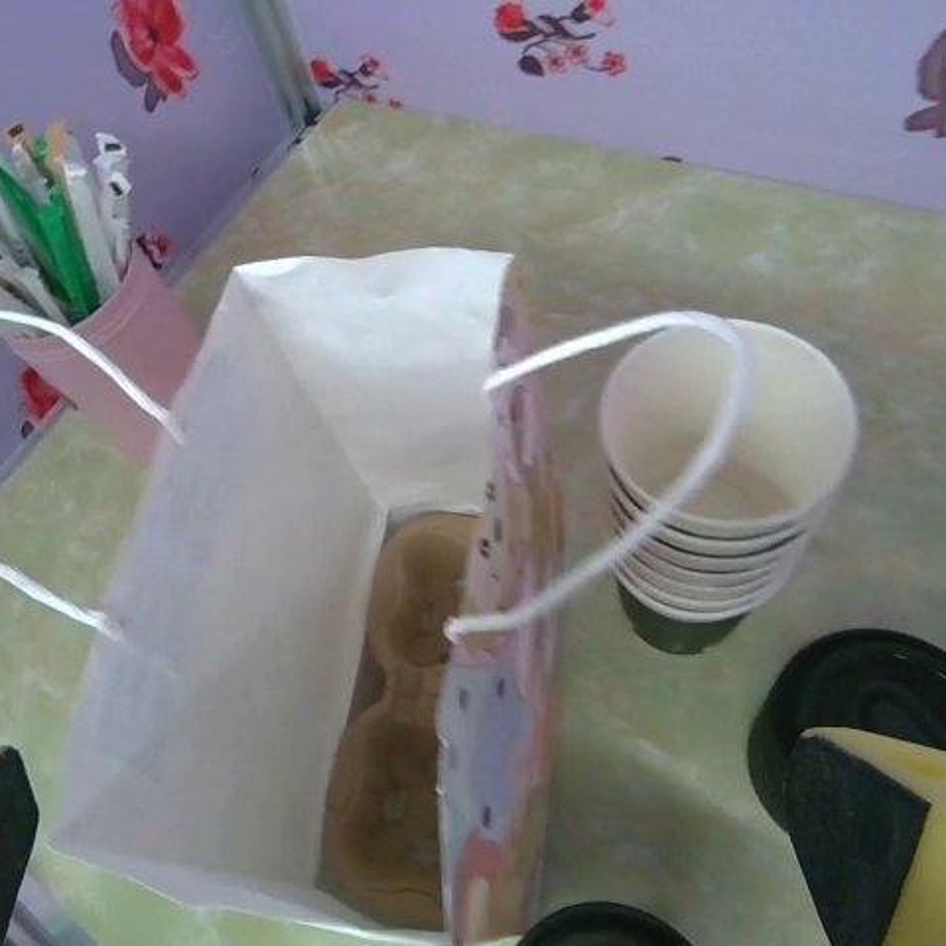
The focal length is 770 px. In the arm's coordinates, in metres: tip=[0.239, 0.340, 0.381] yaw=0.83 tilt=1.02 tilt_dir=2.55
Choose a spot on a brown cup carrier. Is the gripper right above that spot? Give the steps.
Brown cup carrier: at (408, 791)
Going straight down, the gripper lands at: (566, 902)
Offset right in the image ≈ -0.086 m
Offset up in the image ≈ 0.064 m
Image right, in the arm's axes = (cos(yaw), sin(yaw)) = (cos(0.83), sin(0.83)) = (0.675, 0.738)
Image up, in the arm's axes = (-sin(yaw), cos(yaw)) = (-0.738, 0.675)
Move = offset right · image right + offset up · image up = -0.086 · (0.675, 0.738) + 0.064 · (-0.738, 0.675) = (-0.105, -0.020) m
Goal = tip + move = (0.239, 0.340) + (-0.105, -0.020) = (0.134, 0.320) m
Length of the move = √((-0.105)² + (-0.020)²) = 0.107 m
Lined up (within 0.02 m)? 0.107 ≥ 0.02, so no
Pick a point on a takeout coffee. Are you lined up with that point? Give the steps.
Takeout coffee: at (885, 706)
Going straight down, the gripper lands at: (566, 902)
Offset right in the image ≈ 0.137 m
Offset up in the image ≈ 0.066 m
Image right, in the arm's axes = (cos(yaw), sin(yaw)) = (cos(0.83), sin(0.83)) = (0.675, 0.738)
Image up, in the arm's axes = (-sin(yaw), cos(yaw)) = (-0.738, 0.675)
Move = offset right · image right + offset up · image up = 0.137 · (0.675, 0.738) + 0.066 · (-0.738, 0.675) = (0.044, 0.146) m
Goal = tip + move = (0.239, 0.340) + (0.044, 0.146) = (0.283, 0.486) m
Length of the move = √(0.044² + 0.146²) = 0.152 m
Lined up (within 0.02 m)? 0.152 ≥ 0.02, so no
